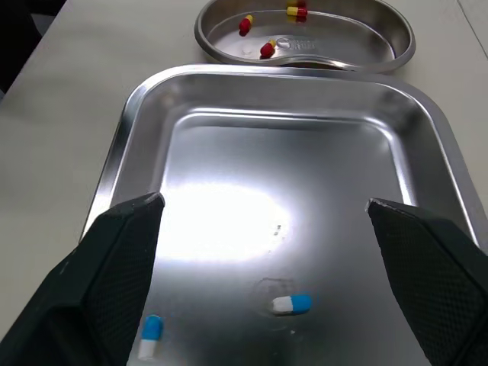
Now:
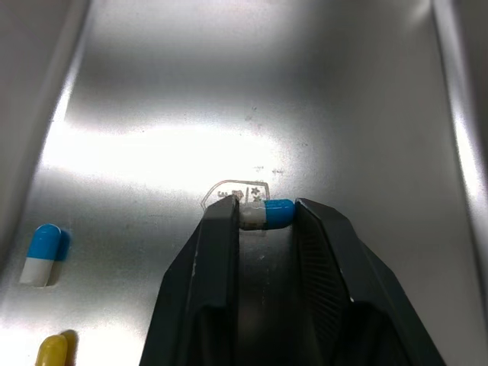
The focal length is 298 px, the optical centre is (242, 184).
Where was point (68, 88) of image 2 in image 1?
hidden
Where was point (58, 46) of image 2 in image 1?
[147, 187]
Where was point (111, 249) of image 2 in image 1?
[192, 331]
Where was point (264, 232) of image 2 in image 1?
[293, 316]
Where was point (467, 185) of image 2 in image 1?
hidden
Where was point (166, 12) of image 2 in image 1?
[216, 159]
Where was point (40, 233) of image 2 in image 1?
[149, 322]
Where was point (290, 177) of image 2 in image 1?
[307, 275]
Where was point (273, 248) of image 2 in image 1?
[299, 327]
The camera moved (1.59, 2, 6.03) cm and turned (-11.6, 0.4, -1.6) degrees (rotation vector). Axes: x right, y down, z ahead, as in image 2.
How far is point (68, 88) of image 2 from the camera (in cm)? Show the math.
Match in image 1: hidden, so can't triangulate
Depth ≈ 11.6 cm
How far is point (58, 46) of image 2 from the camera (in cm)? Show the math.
Match in image 1: (147, 187)
Lens distortion: small
Corrected for the turn = (147, 187) rotated by (11.6, -0.4, 1.6) degrees = (144, 123)
Parallax in x = 144 - 58 = 86 px
Pixels from centre = 144 - 242 = -98 px
Depth = (focal length × move right - pixels from centre × move ahead) / parallax = (298 × 1.59 - (-98) × 6.03) / 86 = (473.82 - (-590.94)) / 86 = 1064.76 / 86 = 12.4 cm
